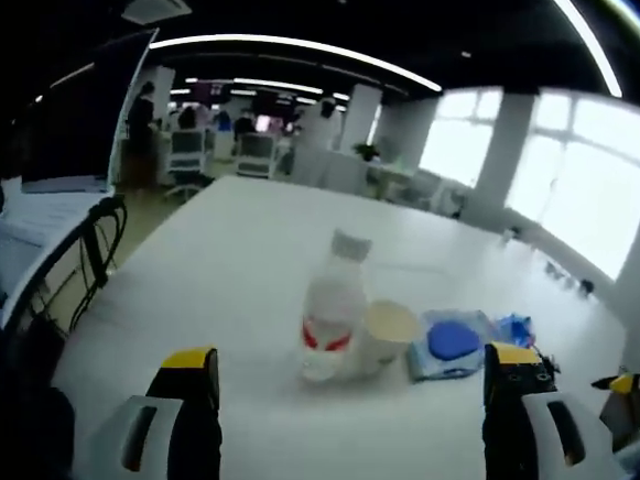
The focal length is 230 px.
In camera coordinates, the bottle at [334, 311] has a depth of 0.181 m.
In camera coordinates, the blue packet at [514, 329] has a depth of 0.336 m.
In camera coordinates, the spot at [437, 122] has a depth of 3.671 m.
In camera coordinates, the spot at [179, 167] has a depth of 2.265 m.
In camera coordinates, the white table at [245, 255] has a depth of 0.438 m.
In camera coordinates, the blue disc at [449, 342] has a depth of 0.297 m.
